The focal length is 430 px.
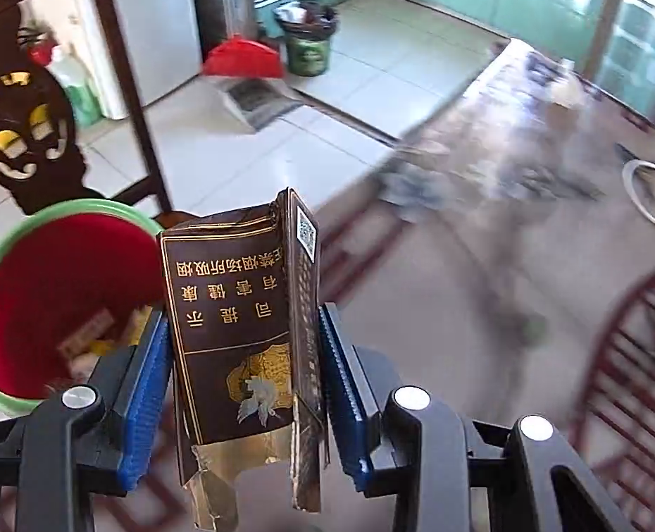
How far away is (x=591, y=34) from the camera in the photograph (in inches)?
72.58

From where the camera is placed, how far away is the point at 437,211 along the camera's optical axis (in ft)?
1.132

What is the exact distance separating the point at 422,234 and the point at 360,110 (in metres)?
1.447

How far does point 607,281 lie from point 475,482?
324 mm

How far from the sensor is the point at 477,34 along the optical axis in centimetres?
218.6

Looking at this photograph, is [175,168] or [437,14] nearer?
[175,168]

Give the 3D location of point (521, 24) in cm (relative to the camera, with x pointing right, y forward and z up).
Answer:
(121.4, 207.4, 133.2)

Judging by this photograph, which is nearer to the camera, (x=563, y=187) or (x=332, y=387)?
(x=332, y=387)

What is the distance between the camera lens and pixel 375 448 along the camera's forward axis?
0.077 m

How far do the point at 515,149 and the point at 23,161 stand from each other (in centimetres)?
62.3

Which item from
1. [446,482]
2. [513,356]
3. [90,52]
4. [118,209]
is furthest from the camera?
[90,52]

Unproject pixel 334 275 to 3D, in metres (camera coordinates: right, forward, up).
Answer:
(0.005, 0.304, -0.007)

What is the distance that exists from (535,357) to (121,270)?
0.446 m

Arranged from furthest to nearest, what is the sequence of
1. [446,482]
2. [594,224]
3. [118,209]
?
[118,209] > [594,224] > [446,482]

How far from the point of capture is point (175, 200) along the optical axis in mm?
1328

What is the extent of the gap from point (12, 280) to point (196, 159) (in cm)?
112.5

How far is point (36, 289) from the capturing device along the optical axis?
1.424 ft

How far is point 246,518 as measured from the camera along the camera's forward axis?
0.209 m

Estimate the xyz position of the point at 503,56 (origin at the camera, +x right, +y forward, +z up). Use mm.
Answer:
(257, 515, 273)

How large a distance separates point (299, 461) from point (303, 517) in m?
0.142

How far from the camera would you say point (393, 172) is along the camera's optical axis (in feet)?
1.203

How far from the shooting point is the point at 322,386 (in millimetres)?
105

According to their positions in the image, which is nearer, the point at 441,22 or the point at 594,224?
the point at 594,224
